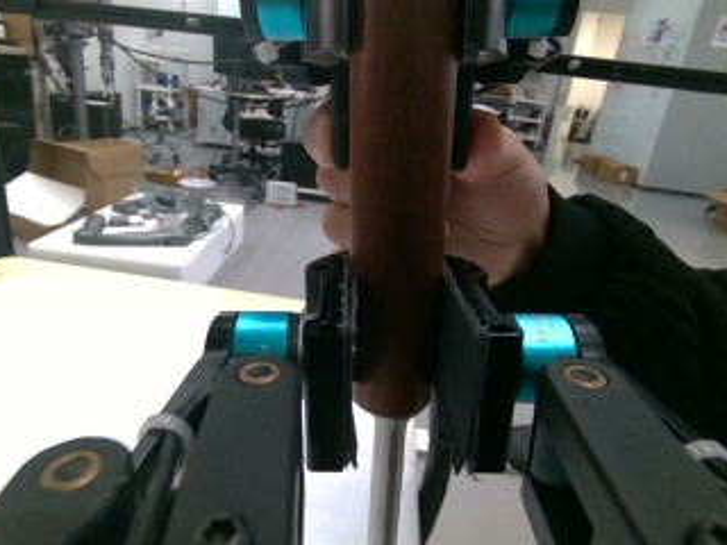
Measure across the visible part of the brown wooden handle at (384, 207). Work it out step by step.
True size ~ 1.7 cm
Opposite edges: (352, 206), (443, 209)
Size in pixels = sqrt((443 - 352)**2 + (209 - 206)**2) = 91 px
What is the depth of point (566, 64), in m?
0.997
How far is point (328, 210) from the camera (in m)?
0.187
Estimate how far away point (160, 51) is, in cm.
401.6
